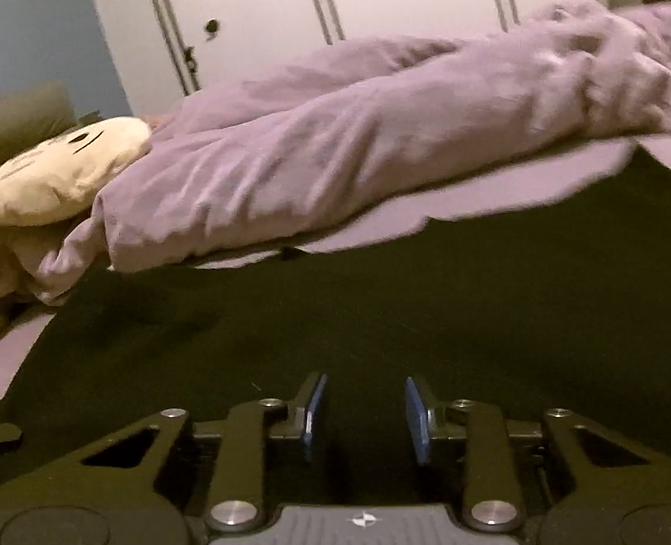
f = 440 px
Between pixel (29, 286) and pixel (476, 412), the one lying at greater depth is pixel (29, 286).
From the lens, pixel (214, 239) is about 506 mm away.
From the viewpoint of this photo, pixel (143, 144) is 609 mm away.
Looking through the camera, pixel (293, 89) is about 745 mm away.
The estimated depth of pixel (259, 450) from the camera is 76 mm.
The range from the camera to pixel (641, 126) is 419 mm.
